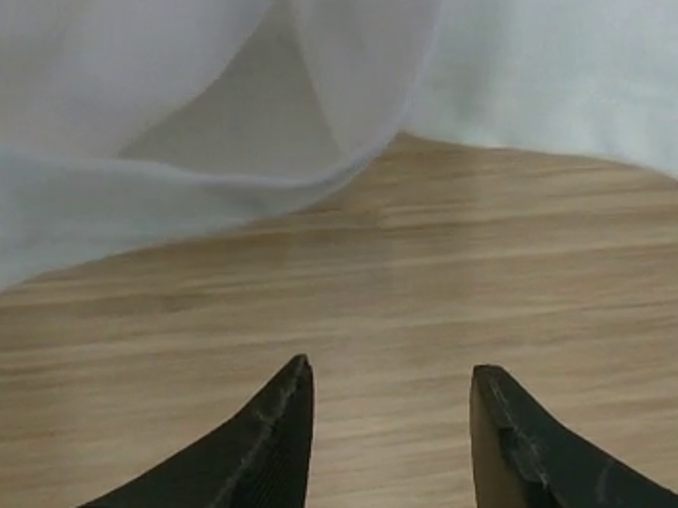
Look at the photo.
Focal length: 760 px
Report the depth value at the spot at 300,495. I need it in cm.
About 12.4 cm
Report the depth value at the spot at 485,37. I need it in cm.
About 14.1 cm
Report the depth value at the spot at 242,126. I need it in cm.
About 14.9 cm
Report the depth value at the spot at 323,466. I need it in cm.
About 20.6 cm
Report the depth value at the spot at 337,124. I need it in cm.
About 15.0 cm
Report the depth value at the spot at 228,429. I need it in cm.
About 10.6 cm
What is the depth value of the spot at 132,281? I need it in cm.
About 17.0 cm
